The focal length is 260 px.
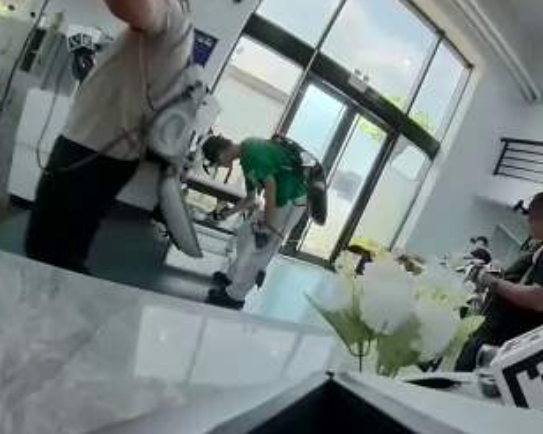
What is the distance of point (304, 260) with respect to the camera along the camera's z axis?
12.341ft

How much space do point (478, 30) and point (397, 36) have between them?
143.4 centimetres

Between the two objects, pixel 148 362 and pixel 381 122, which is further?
pixel 381 122

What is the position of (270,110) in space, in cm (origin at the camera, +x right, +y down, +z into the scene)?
(-3.7, -132.1, 325.1)

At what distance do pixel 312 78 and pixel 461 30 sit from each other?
8.662 ft

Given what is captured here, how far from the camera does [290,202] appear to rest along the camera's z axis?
1852 mm

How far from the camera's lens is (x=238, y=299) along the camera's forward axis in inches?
78.26

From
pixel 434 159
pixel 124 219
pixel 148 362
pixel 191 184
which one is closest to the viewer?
pixel 148 362

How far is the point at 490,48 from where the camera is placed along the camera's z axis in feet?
10.331

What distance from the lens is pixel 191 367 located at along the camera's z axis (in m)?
0.378

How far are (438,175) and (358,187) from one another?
1.364 m

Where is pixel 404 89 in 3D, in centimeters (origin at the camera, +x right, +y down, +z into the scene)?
(189.6, -196.5, 348.6)

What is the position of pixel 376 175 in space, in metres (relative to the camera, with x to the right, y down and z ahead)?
(1.511, -0.632, 3.685)

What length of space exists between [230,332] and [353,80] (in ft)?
11.959

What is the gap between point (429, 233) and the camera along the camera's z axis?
384.6cm

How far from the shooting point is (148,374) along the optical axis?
0.333m

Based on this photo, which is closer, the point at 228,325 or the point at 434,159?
the point at 228,325

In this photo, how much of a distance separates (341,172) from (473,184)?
2.549 metres

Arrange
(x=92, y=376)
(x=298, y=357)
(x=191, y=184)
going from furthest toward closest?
(x=191, y=184), (x=298, y=357), (x=92, y=376)

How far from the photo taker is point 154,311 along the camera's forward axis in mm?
476

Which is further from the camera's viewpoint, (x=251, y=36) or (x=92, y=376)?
(x=251, y=36)

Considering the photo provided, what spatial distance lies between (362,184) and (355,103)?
3.760ft

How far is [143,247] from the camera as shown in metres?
2.327
